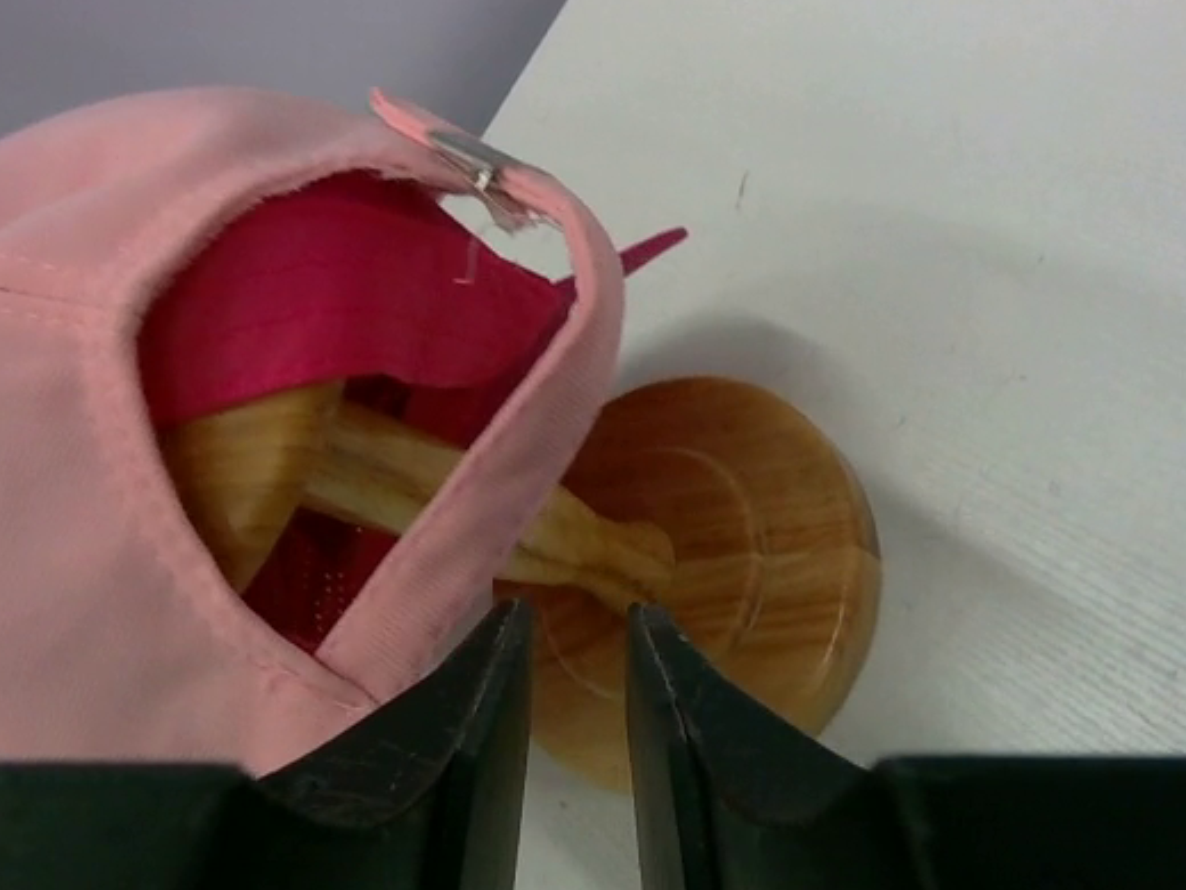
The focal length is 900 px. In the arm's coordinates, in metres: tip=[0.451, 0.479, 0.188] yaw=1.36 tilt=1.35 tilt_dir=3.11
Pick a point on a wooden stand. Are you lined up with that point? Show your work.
Wooden stand: at (735, 548)
Where the gripper would land if it went straight down: (906, 740)
Offset right in the image ≈ -0.039 m
Offset up in the image ≈ 0.063 m
Image right, in the arm's axes = (cos(yaw), sin(yaw)) = (cos(1.36), sin(1.36)) = (0.209, 0.978)
Image up, in the arm's axes = (-sin(yaw), cos(yaw)) = (-0.978, 0.209)
Move = offset right × image right + offset up × image up = -0.039 × (0.209, 0.978) + 0.063 × (-0.978, 0.209) = (-0.070, -0.025) m
Goal = tip + move = (0.451, 0.479) + (-0.070, -0.025) = (0.381, 0.454) m
Length of the move = √((-0.070)² + (-0.025)²) = 0.074 m
Lined up (within 0.02 m)? 0.074 ≥ 0.02, so no
